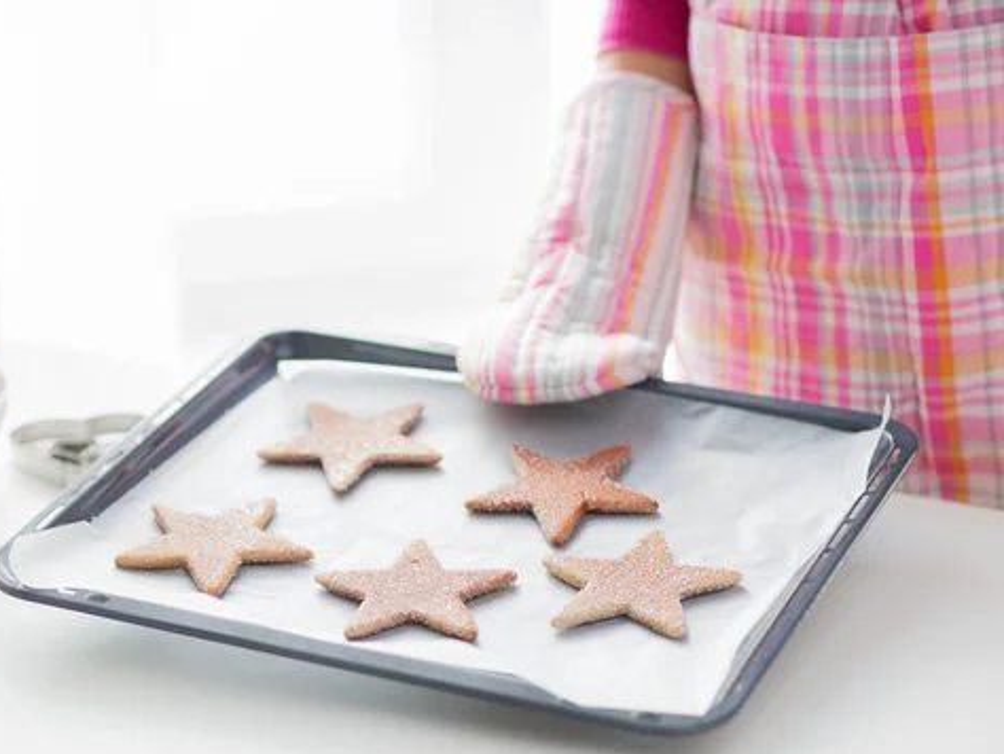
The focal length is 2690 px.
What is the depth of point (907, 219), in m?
1.529
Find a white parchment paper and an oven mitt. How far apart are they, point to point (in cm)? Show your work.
White parchment paper: pixel (369, 524), depth ≈ 144.6 cm
Oven mitt: pixel (598, 255), depth ≈ 157.1 cm
Gap in the image plane ≈ 20.3 cm
Depth gap = 157.1 − 144.6 = 12.5 cm
Straight-line distance = √(gap in the image plane² + depth gap²) = √(20.3² + 12.5²) = 23.8 cm
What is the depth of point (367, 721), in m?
1.309
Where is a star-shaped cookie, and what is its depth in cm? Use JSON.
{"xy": [214, 545], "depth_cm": 140.6}
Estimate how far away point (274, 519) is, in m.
1.454
